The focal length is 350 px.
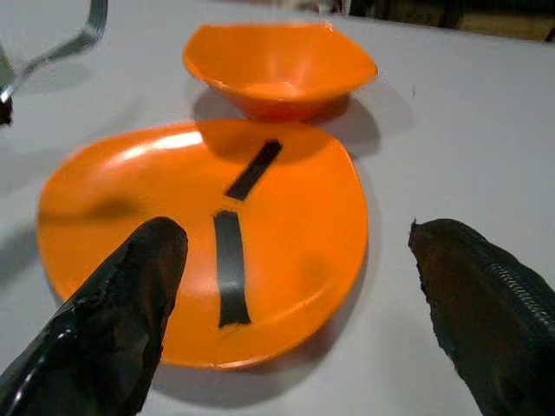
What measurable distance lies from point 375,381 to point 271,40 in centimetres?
36.6

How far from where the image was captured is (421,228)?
3.76 inches

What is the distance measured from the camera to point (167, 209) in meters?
0.26

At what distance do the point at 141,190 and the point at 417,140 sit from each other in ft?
0.84

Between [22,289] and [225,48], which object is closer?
[22,289]

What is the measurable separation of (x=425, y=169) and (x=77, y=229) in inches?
10.89

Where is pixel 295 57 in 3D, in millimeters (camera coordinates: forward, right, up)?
(408, 21, 173)

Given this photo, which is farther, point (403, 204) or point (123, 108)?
point (123, 108)

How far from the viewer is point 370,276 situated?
0.22 metres

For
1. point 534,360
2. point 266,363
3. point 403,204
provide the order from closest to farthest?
point 534,360
point 266,363
point 403,204

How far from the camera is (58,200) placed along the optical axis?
0.24m

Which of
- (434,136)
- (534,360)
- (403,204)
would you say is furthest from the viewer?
(434,136)

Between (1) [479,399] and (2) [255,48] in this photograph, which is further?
(2) [255,48]

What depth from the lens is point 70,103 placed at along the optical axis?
371mm

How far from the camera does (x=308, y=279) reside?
0.21 meters

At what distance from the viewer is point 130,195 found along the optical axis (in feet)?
0.87

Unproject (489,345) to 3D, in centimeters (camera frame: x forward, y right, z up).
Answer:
(6.9, 4.1, -2.7)

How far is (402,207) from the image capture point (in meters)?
0.27

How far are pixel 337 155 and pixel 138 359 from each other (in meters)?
0.24

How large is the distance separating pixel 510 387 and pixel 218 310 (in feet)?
0.52

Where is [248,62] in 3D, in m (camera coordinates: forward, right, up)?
(0.399, -0.033, 0.163)

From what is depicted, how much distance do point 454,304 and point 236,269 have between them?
0.16m

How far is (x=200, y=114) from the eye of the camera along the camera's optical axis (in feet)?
1.19
